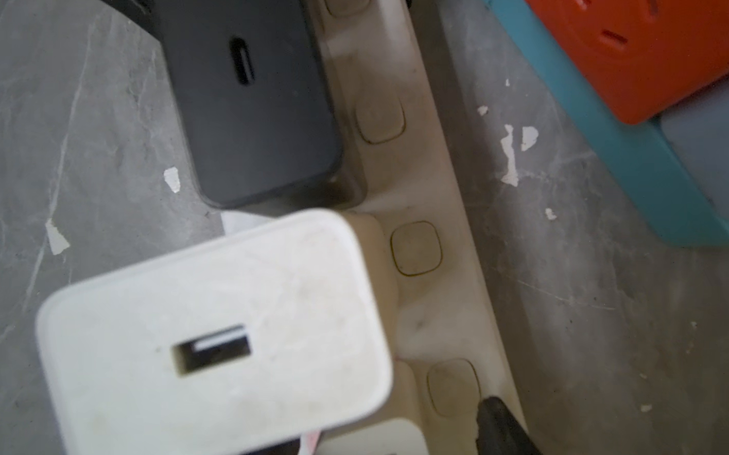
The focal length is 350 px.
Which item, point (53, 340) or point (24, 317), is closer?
point (53, 340)

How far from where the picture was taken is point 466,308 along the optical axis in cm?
10.7

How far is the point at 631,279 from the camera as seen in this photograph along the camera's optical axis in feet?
0.430

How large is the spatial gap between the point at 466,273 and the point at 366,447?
5.4 centimetres

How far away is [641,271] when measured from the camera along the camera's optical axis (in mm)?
131

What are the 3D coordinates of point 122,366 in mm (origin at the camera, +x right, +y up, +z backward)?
(-38, -20, -57)

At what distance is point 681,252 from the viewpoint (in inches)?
5.08

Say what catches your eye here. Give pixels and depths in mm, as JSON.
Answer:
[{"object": "black charger", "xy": [248, 68], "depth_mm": 66}, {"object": "larger white charger", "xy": [212, 351], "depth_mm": 57}]

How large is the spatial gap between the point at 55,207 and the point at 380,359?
17.0 centimetres

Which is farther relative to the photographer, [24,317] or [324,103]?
[24,317]

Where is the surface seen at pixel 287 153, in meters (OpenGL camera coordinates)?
(-0.014, 0.012, -0.063)

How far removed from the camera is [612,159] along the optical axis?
0.126 m

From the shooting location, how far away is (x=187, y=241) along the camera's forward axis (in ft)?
0.488

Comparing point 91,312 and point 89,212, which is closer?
point 91,312

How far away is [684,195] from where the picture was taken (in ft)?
0.349

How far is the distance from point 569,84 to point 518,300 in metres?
0.079

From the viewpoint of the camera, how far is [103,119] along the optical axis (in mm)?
155

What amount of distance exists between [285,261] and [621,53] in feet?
0.322
